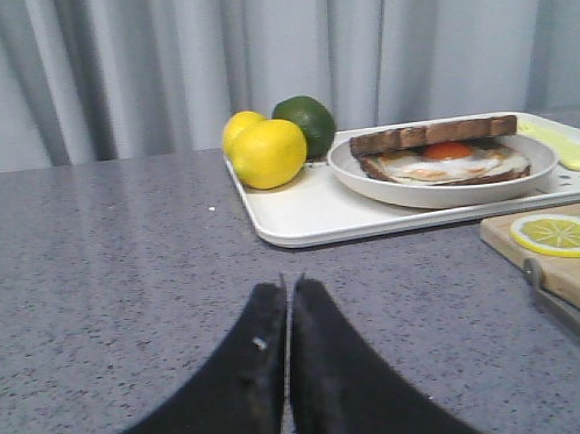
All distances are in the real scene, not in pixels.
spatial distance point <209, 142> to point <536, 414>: 52.9 centimetres.
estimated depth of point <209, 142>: 71.0 centimetres.
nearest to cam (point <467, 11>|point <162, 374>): Point <162, 374>.
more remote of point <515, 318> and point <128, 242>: Point <128, 242>.
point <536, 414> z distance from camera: 25.9 centimetres.
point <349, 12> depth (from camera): 68.8 centimetres.
